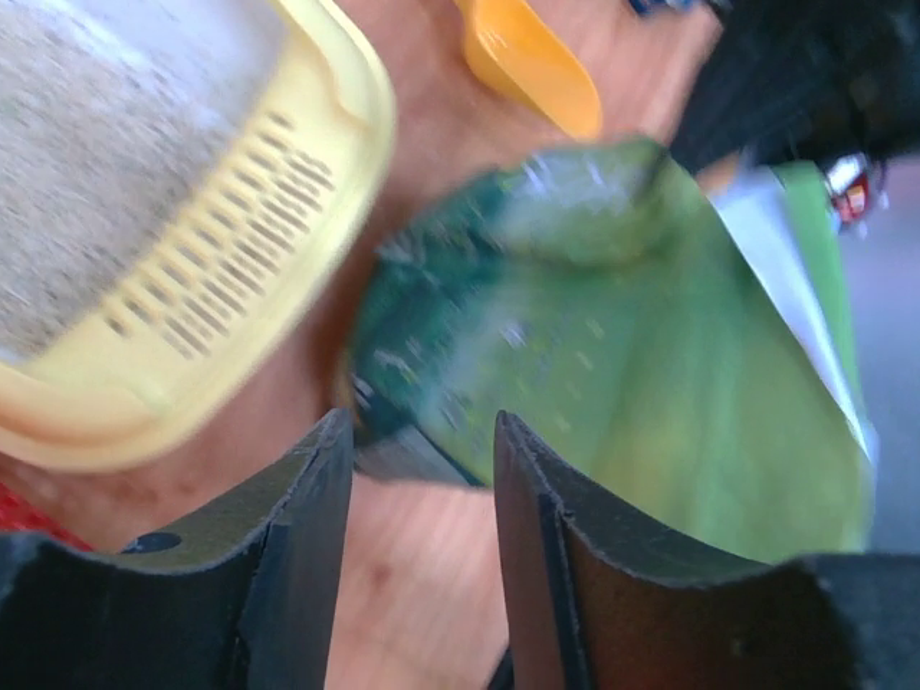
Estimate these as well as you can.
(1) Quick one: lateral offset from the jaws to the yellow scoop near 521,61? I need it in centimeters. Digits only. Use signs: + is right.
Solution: 6.7
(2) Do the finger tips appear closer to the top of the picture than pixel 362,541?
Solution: yes
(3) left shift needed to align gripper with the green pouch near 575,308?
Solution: no
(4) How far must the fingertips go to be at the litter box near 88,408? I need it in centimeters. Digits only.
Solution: 19.4
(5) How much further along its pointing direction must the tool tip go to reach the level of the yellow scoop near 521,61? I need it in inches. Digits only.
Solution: 14.3
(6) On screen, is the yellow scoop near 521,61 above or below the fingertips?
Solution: above
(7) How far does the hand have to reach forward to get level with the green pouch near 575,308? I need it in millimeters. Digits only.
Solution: 97
